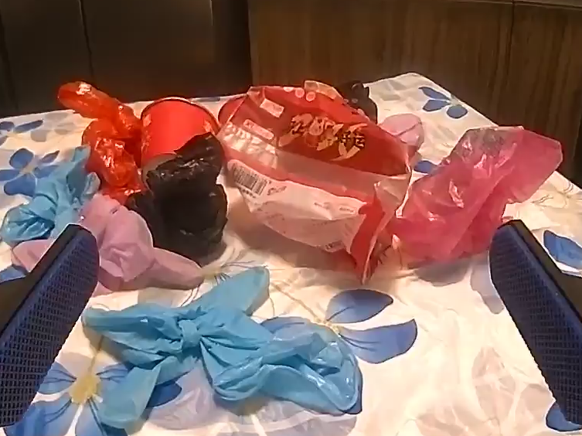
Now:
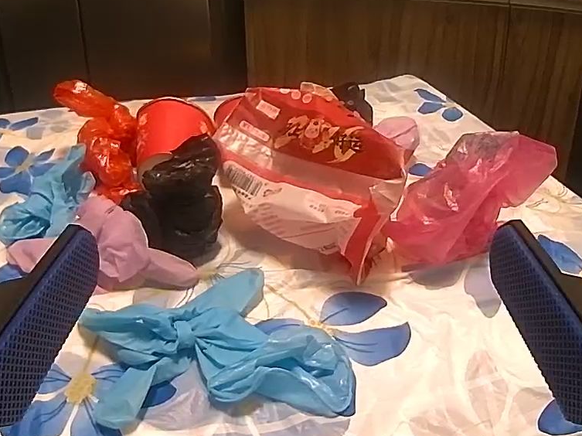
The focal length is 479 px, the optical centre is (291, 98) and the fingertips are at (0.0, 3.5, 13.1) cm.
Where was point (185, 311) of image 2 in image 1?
[189, 310]
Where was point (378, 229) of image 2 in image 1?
[383, 226]
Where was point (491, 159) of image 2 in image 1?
[495, 155]
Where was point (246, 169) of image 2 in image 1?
[250, 168]
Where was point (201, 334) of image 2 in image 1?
[206, 333]
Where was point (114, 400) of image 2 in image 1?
[118, 400]
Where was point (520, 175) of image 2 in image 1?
[525, 171]
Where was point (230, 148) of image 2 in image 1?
[234, 147]
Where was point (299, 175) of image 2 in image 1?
[304, 173]
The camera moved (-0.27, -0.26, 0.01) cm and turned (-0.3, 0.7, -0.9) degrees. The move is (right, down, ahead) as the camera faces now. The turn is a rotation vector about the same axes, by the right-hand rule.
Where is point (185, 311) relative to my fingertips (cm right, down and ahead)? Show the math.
Match in image 1: (189, 310)
Lens distortion: too large to triangulate
Estimated depth ≈ 24.8 cm
Right of the camera ≈ -6.1 cm
Down from the camera ≈ 12.1 cm
Offset = (right, down, depth) − fingertips = (-6.1, 12.1, 24.8) − (0.0, 3.5, 13.1) = (-6.1, 8.6, 11.7) cm
Between the fingers? no
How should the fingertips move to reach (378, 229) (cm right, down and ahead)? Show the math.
Match in image 1: (383, 226)
Lens distortion: small
Without the rotation = (383, 226) rotated by (0.3, -0.7, 0.9) degrees = (375, 224)
Parallax in y = 224 − 229 = -5 px, too small to triangulate
Estimated depth ≈ 27.3 cm
Right of the camera ≈ 5.1 cm
Down from the camera ≈ 7.7 cm
Offset = (right, down, depth) − fingertips = (5.1, 7.7, 27.3) − (0.0, 3.5, 13.1) = (5.1, 4.2, 14.2) cm
Between the fingers? no
